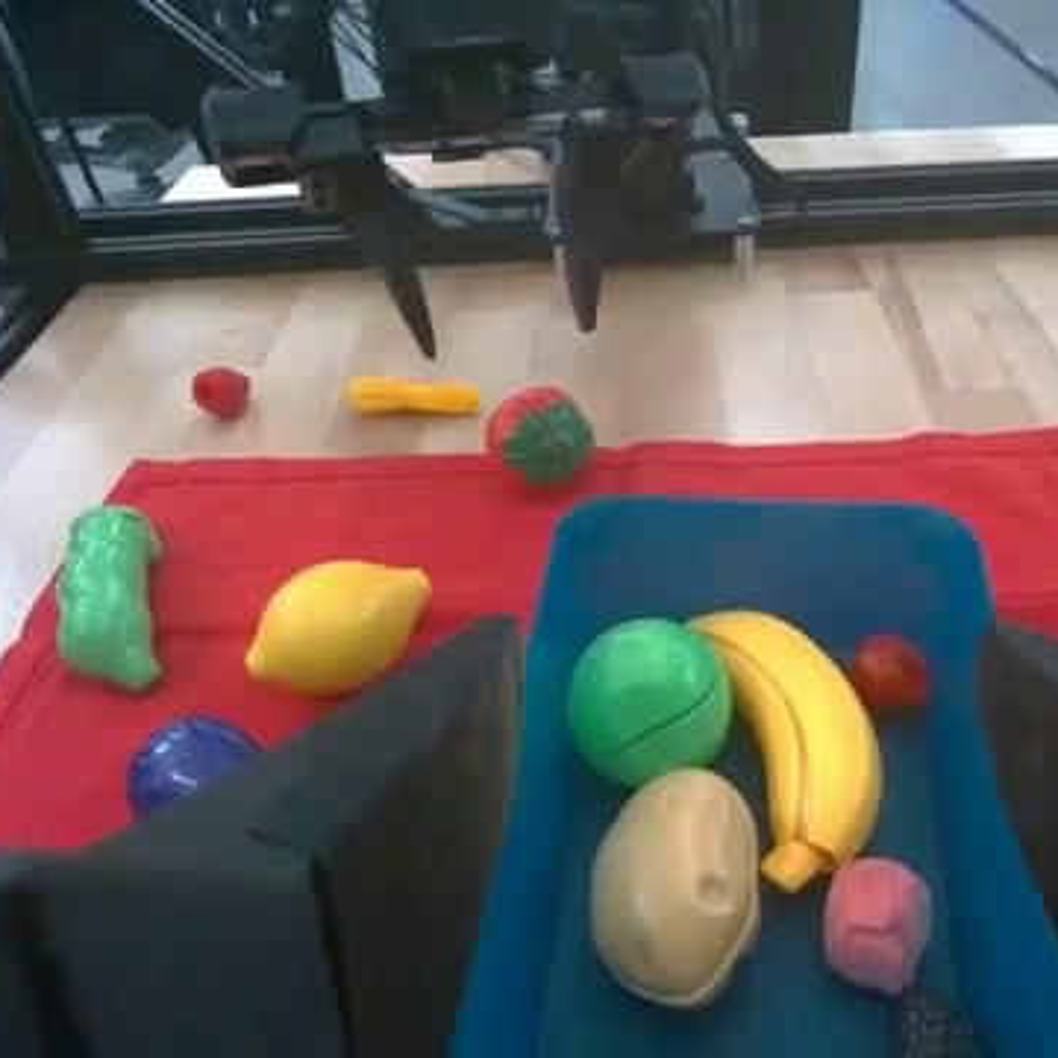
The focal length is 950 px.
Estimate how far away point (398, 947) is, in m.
0.073
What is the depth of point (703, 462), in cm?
41.6
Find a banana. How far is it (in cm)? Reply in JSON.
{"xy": [794, 695], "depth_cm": 27.9}
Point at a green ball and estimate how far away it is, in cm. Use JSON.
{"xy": [650, 689], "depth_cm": 26.6}
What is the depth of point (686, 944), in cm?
22.9
